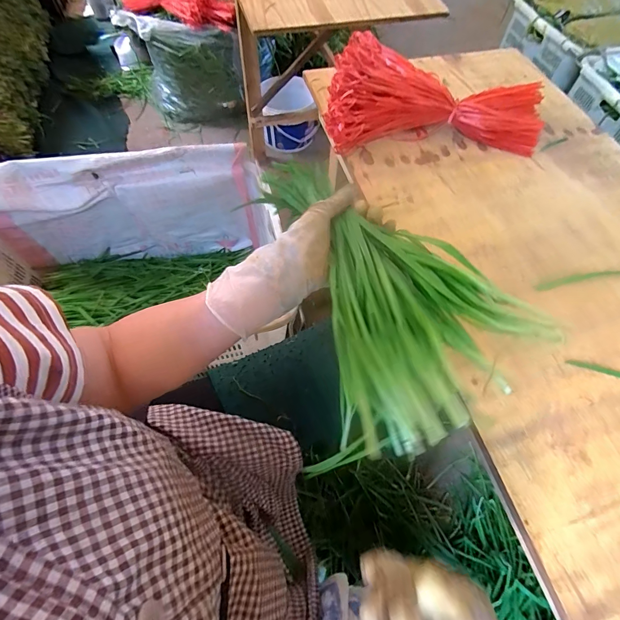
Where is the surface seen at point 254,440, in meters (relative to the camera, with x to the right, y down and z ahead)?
(-0.071, 0.168, 0.447)

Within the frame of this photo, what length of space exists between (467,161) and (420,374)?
428mm

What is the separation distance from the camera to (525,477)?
32.5 cm

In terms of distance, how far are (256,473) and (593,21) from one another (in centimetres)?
199.9

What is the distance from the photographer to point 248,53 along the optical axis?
1051 mm

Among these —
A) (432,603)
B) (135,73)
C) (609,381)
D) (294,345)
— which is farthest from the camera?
(135,73)

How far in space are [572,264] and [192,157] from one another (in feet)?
2.582

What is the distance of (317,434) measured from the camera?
1.661ft

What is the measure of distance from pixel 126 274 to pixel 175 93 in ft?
2.993

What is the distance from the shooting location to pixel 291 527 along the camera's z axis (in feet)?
1.906

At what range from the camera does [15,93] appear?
4.240ft

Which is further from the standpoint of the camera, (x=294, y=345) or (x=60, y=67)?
(x=60, y=67)

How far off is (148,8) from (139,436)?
163.4 centimetres

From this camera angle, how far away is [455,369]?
1.206ft

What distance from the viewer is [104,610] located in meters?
0.169

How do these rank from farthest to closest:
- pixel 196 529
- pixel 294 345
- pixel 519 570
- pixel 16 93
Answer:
pixel 16 93
pixel 519 570
pixel 294 345
pixel 196 529

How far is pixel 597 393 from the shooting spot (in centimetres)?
36.5

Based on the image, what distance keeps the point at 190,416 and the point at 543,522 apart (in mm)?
392

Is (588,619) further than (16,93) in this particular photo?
No

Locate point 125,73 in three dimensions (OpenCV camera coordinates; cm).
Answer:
(-86.1, -110.2, 162.7)

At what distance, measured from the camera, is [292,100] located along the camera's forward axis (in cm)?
141.9

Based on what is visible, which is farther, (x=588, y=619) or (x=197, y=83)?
(x=197, y=83)

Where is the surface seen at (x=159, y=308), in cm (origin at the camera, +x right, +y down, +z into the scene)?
(-15.1, -0.2, 35.0)
